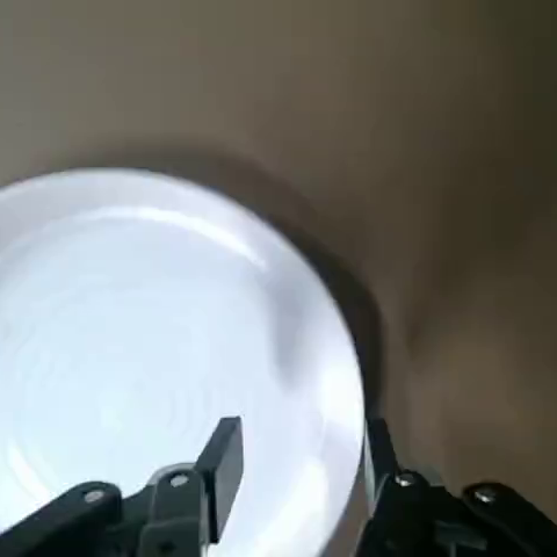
Relative to where the jaws point in the wrist view, the glossy round white plate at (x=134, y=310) is 3.9 cm up.
The fingertips would draw level with the glossy round white plate after a forward move of 3.1 cm.
Aligning the TCP with the glossy round white plate requires a shift to the left.
